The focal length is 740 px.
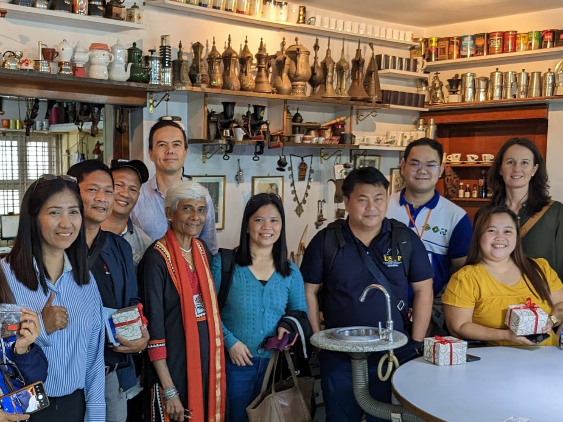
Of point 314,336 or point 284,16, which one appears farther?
point 284,16

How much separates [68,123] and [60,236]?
9.02 feet

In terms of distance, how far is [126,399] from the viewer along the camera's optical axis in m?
2.90

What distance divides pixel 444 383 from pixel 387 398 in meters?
0.74

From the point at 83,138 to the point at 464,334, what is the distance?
3.01m

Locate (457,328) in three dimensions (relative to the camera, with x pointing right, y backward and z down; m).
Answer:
(0.76, -3.28, 0.51)

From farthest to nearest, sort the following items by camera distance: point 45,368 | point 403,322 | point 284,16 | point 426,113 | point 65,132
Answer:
point 426,113, point 284,16, point 65,132, point 403,322, point 45,368

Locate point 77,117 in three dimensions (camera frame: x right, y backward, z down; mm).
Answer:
(-1367, -4878, -628)

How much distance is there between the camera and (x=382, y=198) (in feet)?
11.2

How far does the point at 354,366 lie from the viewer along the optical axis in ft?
10.7

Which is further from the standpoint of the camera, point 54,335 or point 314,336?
point 314,336

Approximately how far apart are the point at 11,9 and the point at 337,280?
2480mm

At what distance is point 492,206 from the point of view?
348 centimetres

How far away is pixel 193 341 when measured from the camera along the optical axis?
299cm

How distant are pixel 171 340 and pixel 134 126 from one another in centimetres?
250

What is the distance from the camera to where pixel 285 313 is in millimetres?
3292

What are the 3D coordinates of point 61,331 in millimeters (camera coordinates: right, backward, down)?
(-715, -2327, 393)

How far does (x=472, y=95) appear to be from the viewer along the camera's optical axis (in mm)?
6944

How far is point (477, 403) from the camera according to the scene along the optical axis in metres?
2.53

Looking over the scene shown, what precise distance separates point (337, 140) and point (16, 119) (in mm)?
2668

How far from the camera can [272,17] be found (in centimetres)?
577

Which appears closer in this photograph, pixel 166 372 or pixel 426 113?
pixel 166 372

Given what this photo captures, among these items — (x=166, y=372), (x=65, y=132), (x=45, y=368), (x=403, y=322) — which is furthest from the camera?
(x=65, y=132)
